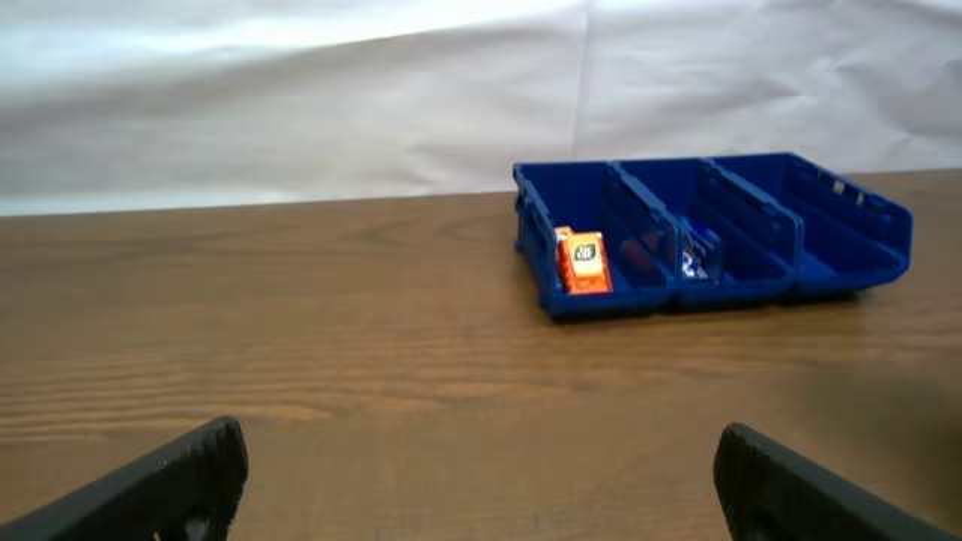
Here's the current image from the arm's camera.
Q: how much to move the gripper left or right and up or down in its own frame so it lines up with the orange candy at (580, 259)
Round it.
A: 7 centimetres right, then 10 centimetres down
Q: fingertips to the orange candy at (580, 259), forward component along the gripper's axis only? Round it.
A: 30 centimetres
